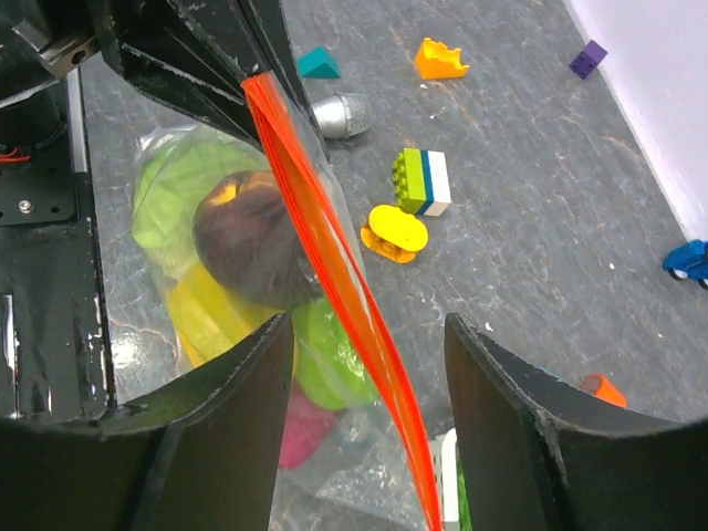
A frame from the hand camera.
[INFO] the silver microphone located at (345, 110) side-to-side offset from the jaws: Left: 2.8 centimeters.
[INFO] the silver microphone located at (345, 110) axial distance ahead of gripper: 35.6 centimeters.
